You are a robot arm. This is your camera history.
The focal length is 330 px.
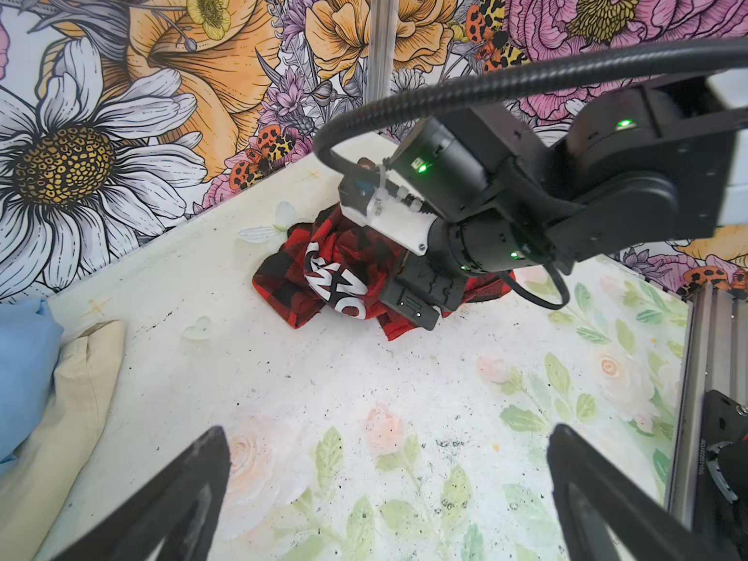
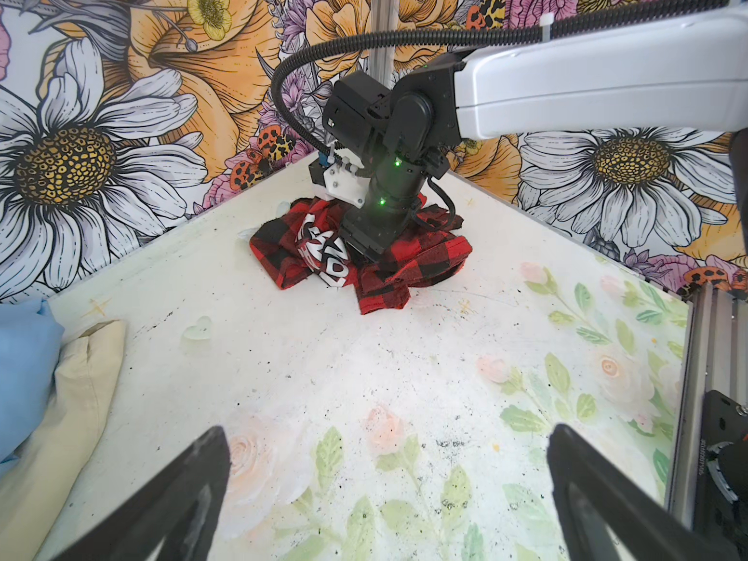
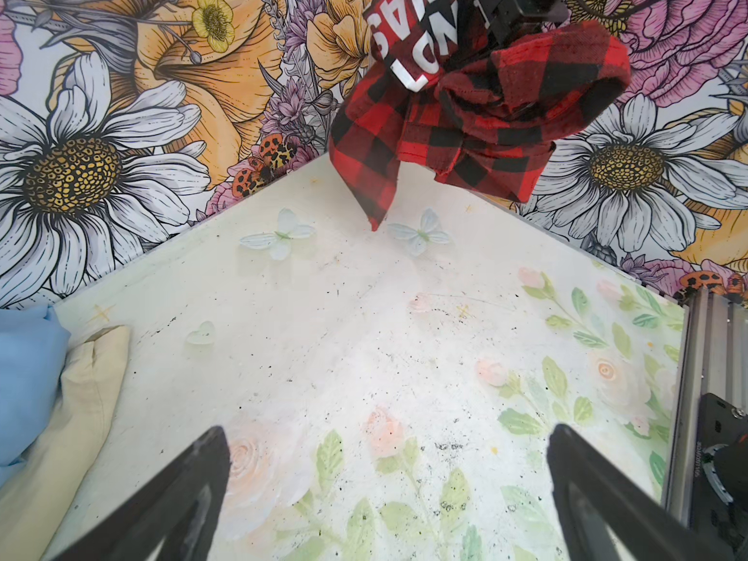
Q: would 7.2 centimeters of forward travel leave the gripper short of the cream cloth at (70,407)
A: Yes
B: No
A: A: Yes
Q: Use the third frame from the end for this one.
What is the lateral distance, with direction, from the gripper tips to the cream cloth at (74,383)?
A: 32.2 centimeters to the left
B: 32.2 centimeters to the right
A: A: 32.2 centimeters to the left
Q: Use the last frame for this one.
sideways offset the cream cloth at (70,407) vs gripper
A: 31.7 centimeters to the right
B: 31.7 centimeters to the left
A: B: 31.7 centimeters to the left
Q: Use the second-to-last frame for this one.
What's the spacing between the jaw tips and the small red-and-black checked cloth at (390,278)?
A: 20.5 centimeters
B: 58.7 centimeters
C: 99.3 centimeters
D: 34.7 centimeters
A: D: 34.7 centimeters
